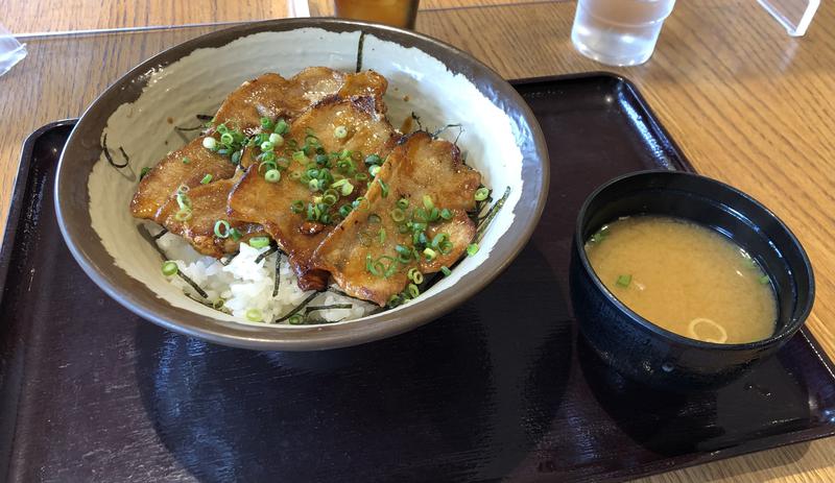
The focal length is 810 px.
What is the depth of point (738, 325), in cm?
35.8
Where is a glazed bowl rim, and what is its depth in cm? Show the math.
Pixel: (338, 331)
Edges: (63, 226), (547, 176)
Size in pixels = √((547 − 63)² + (226 − 176)²) = 487 px
Actual size ≈ 19.5 cm
Distance = focal length × actual size / size in pixels = 810 × 19.5 / 487 = 32.4 cm
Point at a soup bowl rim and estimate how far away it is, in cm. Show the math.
Pixel: (670, 334)
Edges: (576, 221), (808, 315)
Size in pixels = √((808 − 576)² + (315 − 221)²) = 250 px
Actual size ≈ 10.1 cm
Distance = focal length × actual size / size in pixels = 810 × 10.1 / 250 = 32.7 cm
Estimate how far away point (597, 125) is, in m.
0.491
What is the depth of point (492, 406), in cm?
35.8
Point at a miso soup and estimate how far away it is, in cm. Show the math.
Pixel: (684, 279)
Edges: (592, 237), (776, 320)
Size in pixels = √((776 − 592)² + (320 − 237)²) = 202 px
Actual size ≈ 9.3 cm
Distance = focal length × actual size / size in pixels = 810 × 9.3 / 202 = 37.3 cm
